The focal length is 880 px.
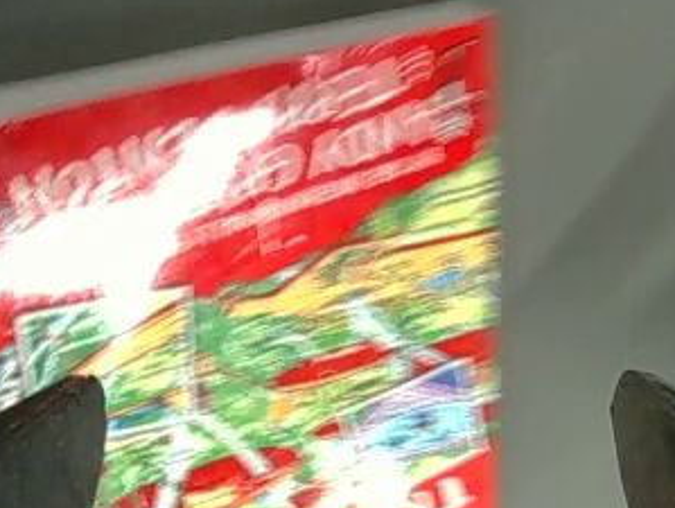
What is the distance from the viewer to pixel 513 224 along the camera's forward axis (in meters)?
0.250

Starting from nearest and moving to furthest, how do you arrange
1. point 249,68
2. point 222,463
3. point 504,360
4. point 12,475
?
point 12,475
point 249,68
point 222,463
point 504,360

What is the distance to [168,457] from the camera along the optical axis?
0.223m

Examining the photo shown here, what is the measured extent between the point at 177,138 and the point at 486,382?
119 mm

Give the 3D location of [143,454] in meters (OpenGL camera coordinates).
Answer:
(-0.048, -0.050, -0.219)

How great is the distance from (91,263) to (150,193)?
20 millimetres

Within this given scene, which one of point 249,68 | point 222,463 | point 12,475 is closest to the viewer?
point 12,475

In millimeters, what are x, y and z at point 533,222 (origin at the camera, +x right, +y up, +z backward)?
(56, 9, -252)

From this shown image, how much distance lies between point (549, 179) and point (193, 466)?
124 millimetres

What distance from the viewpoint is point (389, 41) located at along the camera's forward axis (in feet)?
0.640

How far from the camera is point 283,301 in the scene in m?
0.216

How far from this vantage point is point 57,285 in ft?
0.627

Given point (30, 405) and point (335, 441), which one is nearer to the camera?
point (30, 405)

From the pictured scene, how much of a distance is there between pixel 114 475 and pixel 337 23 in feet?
0.400

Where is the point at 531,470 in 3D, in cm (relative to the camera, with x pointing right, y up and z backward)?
(6.7, -7.5, -30.1)

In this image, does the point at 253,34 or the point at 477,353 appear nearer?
the point at 253,34

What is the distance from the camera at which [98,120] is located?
0.179 m

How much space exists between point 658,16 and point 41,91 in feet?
0.516

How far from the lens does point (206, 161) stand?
19.2 centimetres

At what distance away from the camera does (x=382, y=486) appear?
0.844ft

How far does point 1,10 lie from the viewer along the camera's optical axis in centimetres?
18.4

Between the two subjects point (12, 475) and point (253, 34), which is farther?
point (253, 34)
